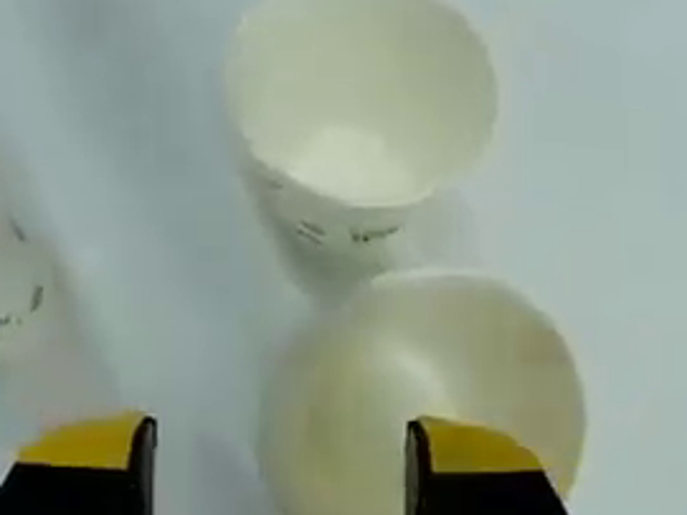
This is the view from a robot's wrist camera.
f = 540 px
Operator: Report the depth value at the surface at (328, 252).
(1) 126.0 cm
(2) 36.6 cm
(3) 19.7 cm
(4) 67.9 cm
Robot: 3
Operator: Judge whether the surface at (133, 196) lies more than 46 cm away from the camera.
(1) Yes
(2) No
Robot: 2
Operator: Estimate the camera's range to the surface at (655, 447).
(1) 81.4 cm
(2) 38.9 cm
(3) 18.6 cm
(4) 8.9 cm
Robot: 3
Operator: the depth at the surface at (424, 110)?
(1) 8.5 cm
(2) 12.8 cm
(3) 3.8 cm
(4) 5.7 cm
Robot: 2
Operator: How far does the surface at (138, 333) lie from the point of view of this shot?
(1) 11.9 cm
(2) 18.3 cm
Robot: 2
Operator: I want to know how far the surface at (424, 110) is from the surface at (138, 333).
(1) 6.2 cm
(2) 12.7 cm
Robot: 2
